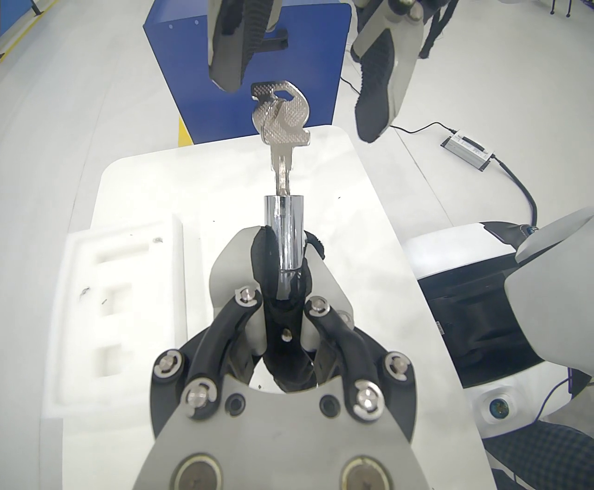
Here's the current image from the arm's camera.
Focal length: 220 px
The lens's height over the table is 37 cm.
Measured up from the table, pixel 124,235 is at 3 cm.
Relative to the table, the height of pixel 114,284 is 3 cm.
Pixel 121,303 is 3 cm above the table.
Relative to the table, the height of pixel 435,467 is 0 cm.
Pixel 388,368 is 29 cm above the table.
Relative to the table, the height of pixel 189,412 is 31 cm.
